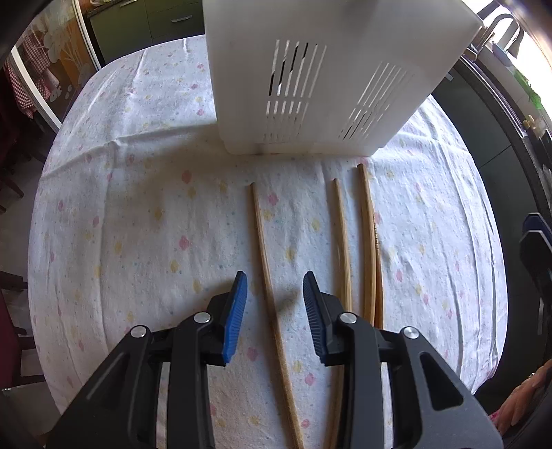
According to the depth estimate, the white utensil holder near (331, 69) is 8 cm from the camera.
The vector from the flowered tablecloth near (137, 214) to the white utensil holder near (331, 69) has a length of 15 cm.
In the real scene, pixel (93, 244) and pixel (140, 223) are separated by 5 cm, point to point.
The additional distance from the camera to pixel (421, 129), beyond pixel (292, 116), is 8 cm.
